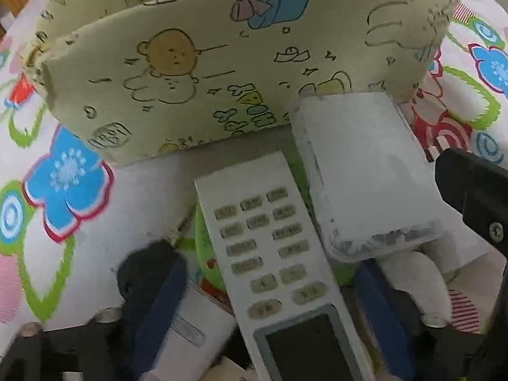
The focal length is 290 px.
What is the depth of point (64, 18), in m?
0.097
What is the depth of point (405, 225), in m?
0.107
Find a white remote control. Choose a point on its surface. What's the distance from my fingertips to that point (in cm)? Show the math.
Where the fingertips would meet: pixel (269, 258), depth ≈ 13.1 cm
White remote control: pixel (293, 319), depth ≈ 10.7 cm
Ahead = object depth − fingertip depth = 10.7 − 13.1 = -2.4 cm
Right of the fingertips ≈ 1.0 cm
Down from the fingertips ≈ 1.9 cm
Distance = √(ahead² + right² + down²) = √((-2.4)² + 1.0² + 1.9²) = 3.2 cm
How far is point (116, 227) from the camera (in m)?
0.152
